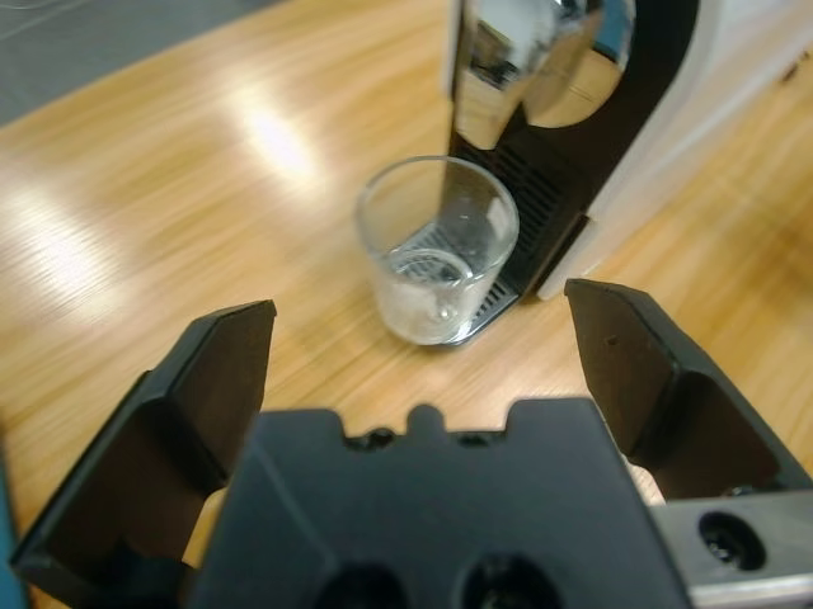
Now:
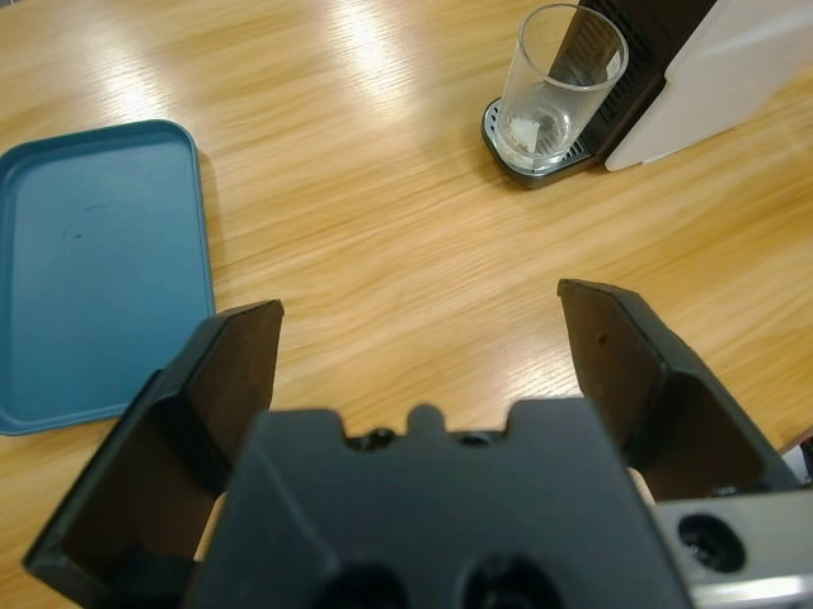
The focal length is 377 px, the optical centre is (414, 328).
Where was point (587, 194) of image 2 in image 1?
[526, 335]
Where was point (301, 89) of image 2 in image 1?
[134, 288]
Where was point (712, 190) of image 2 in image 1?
[669, 288]
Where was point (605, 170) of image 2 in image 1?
[539, 300]
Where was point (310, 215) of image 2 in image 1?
hidden
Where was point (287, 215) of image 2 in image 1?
hidden
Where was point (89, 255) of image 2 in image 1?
out of view
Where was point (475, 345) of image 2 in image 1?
out of view
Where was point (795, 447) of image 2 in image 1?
out of view
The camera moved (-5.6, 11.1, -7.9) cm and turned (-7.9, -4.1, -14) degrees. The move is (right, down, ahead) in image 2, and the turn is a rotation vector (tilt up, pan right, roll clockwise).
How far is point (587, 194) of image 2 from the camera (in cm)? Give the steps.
Same point in image 1: (526, 335)
Lens distortion: small
Without the rotation = (526, 335) rotated by (7.9, 4.1, 14) degrees = (557, 314)
Disparity in y = 314 - 194 = 120 px
Pixels from centre = 314 - 328 = -14 px
Depth = (focal length · move down - pixels from centre · move ahead) / disparity = (377 · 11.1 - (-14) · (-7.9)) / 120 = (4184.7 - 110.6) / 120 = 4074.1 / 120 = 34.0 cm
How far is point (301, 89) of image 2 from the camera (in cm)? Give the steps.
Same point in image 1: (134, 288)
Lens distortion: small
Without the rotation = (134, 288) rotated by (7.9, 4.1, 14) degrees = (188, 175)
Disparity in x = 188 - 301 = -113 px
Pixels from centre = 188 - 414 = -226 px
Depth = (focal length · move right - pixels from centre · move ahead) / disparity = (377 · (-5.6) - (-226) · (-7.9)) / (-113) = (-2111.2 - 1785.4) / (-113) = -3896.6 / (-113) = 34.5 cm
